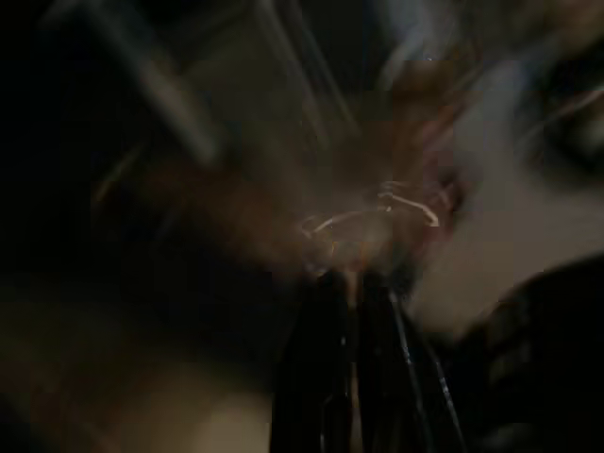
At what distance from the camera does pixel 131,107 appear? [inches] Round it. Reply in plain English.
The camera sees pixel 131,107 at a depth of 35 in.
What's the z-distance of pixel 167,136 from the camera? [inches] Round it. Reply in plain English.
Looking through the camera, pixel 167,136 is about 37 in away.
What's the 3D distance pixel 332,386 to pixel 135,82? [inches] Round it. Reply in plain English.
distance from pixel 332,386 to pixel 135,82 is roughly 39 in
